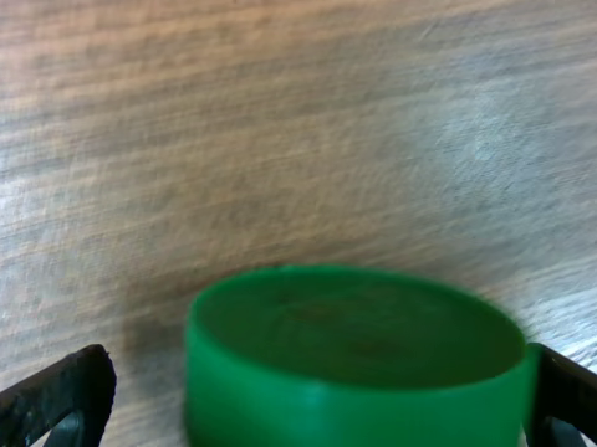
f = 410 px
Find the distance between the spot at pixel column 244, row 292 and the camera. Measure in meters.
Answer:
0.111 meters.
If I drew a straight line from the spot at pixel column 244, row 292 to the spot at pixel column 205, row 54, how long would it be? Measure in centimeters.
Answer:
6.2 centimeters.
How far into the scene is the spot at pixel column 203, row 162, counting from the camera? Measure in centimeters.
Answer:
10.6 centimeters.
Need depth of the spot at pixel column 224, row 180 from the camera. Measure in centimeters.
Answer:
10.7 centimeters.
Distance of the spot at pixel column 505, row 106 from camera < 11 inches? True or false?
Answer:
True.
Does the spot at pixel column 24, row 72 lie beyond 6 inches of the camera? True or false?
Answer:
False.
